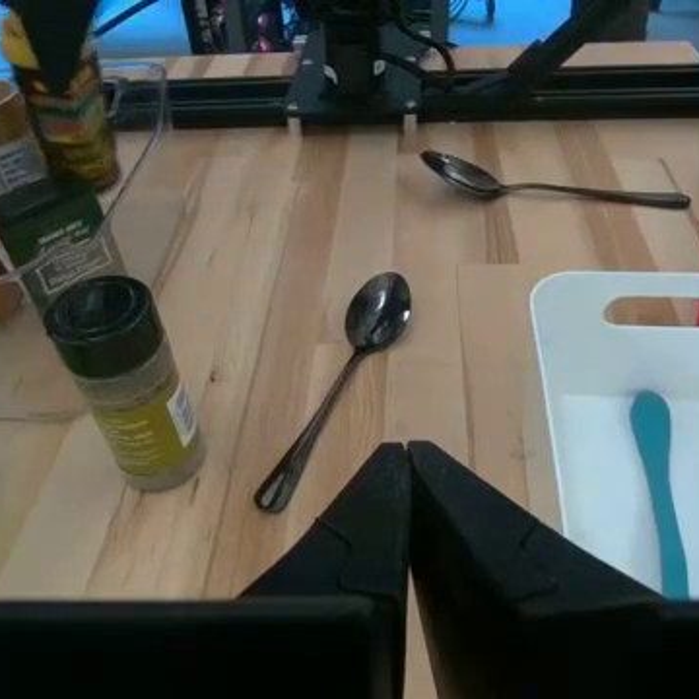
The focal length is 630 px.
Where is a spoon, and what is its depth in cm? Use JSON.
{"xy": [379, 311], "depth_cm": 37.8}
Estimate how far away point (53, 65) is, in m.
0.337
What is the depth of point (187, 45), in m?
2.473
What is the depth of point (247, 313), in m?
0.412
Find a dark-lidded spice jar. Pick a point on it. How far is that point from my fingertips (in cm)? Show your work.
Where the fingertips would meet: at (413, 465), depth ≈ 11.0 cm
Dark-lidded spice jar: at (103, 323), depth ≈ 25.2 cm
Ahead = object depth − fingertip depth = 25.2 − 11.0 = 14.2 cm
Right of the fingertips ≈ -11.1 cm
Down from the fingertips ≈ -3.2 cm
Total distance = √(ahead² + right² + down²) = √(14.2² + (-11.1)² + (-3.2)²) = 18.3 cm
